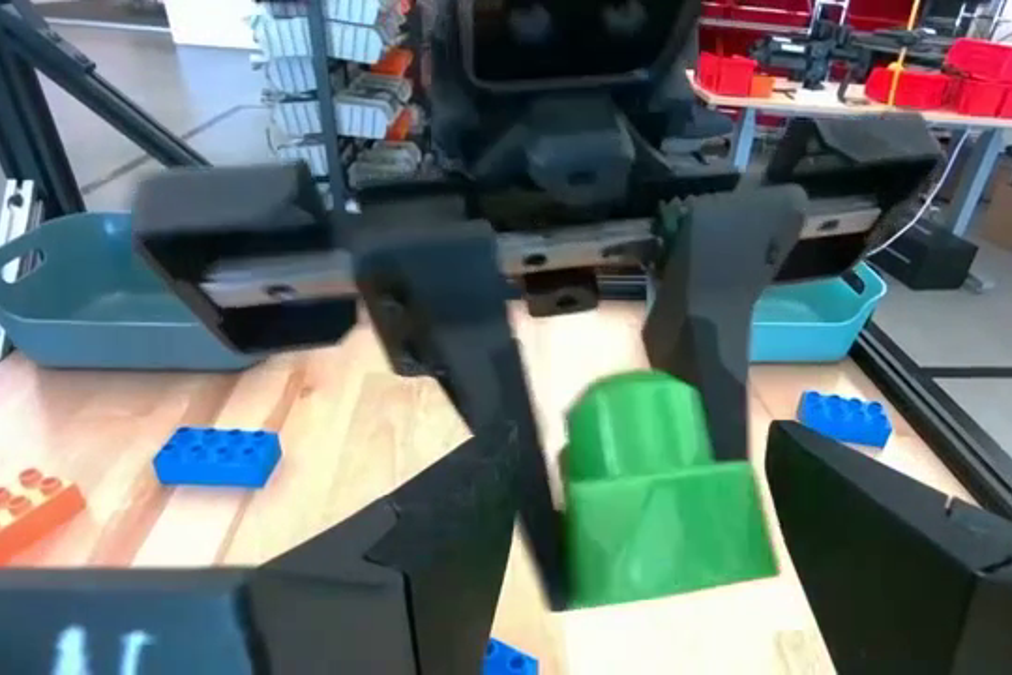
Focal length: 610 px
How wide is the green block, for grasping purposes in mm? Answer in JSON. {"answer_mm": 29}
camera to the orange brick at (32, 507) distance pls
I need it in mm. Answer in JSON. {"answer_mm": 322}
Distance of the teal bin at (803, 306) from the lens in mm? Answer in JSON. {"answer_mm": 612}
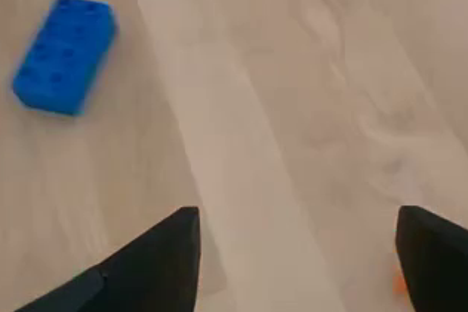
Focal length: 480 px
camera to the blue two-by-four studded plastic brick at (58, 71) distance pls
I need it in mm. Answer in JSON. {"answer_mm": 238}
